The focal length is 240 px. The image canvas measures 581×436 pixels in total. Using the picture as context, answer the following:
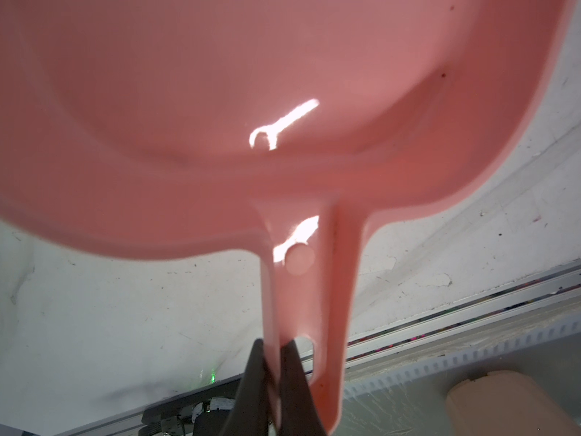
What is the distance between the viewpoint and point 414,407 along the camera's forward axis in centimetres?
37.0

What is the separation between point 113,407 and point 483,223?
42.2 cm

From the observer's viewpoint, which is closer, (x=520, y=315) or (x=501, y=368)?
(x=520, y=315)

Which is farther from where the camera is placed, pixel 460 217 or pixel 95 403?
pixel 95 403

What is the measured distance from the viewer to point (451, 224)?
180 mm

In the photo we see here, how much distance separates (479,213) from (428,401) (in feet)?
1.029

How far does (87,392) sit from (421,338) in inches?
14.55

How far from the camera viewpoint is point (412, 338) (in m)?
0.270

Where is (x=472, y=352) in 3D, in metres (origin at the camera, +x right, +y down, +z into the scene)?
(0.204, 0.141, 0.293)

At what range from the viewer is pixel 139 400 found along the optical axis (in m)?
0.283

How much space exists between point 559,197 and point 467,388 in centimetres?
26.0

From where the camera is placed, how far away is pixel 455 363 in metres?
0.305

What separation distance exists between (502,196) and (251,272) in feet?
0.580

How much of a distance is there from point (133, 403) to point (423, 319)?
0.342 m

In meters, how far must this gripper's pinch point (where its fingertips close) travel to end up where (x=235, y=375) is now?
0.226

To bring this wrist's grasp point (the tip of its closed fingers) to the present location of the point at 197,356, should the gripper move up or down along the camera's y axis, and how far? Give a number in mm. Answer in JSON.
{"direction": "down", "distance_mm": 79}

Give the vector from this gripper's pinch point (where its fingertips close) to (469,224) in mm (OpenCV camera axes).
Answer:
(133, -46, 88)

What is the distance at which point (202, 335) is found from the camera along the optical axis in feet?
0.730

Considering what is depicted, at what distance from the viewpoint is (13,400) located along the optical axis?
0.253 meters

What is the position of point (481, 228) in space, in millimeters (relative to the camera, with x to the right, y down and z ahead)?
(136, 7, 186)

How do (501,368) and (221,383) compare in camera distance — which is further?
(501,368)

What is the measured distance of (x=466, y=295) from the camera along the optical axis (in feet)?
0.758

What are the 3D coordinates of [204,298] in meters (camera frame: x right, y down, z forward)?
(-0.070, 0.060, 0.194)

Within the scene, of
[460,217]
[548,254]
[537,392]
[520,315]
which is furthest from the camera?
[537,392]

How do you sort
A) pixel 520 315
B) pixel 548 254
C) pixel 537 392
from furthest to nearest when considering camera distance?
pixel 537 392
pixel 520 315
pixel 548 254

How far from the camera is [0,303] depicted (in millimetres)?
174

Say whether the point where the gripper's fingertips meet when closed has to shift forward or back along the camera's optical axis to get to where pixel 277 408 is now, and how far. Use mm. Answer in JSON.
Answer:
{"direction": "back", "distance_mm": 22}
